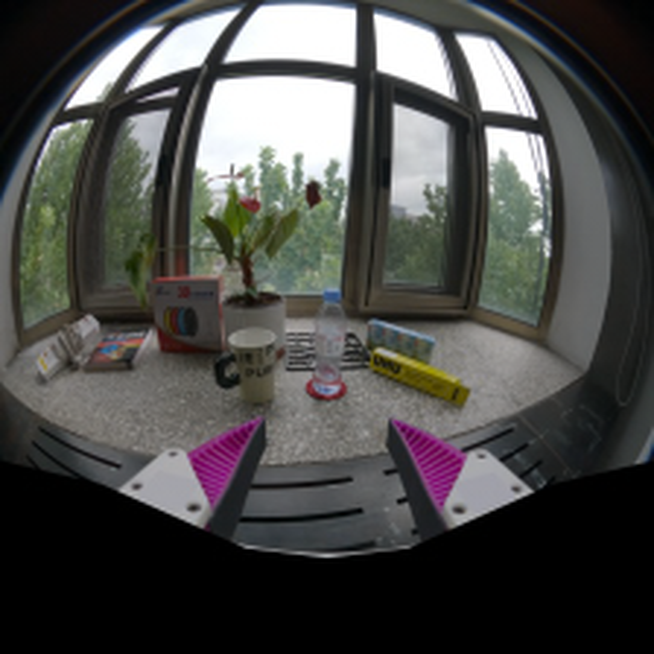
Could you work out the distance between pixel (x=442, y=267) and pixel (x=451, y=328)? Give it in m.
That's roughly 0.312 meters.
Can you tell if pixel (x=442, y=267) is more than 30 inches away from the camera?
Yes
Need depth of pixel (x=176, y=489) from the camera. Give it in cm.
Its depth is about 6.7 centimeters.
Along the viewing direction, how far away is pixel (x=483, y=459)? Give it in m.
Close to 0.087 meters.
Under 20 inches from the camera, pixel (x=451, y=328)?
No
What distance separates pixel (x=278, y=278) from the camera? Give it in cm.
Around 99.3 centimeters.
